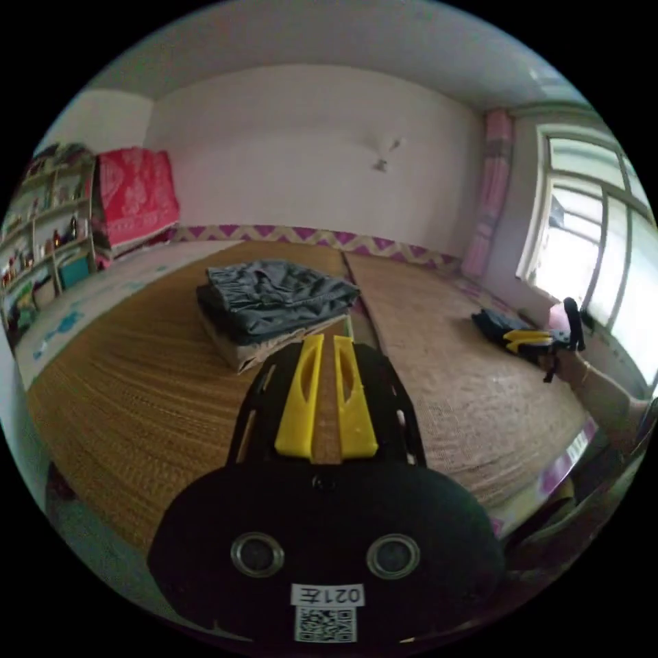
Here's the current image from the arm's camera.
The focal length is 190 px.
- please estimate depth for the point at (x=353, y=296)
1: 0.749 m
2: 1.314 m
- 1
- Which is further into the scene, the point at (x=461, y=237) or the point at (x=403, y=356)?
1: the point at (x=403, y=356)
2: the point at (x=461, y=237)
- 2
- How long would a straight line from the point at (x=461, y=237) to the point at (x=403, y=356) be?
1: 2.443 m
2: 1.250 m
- 1
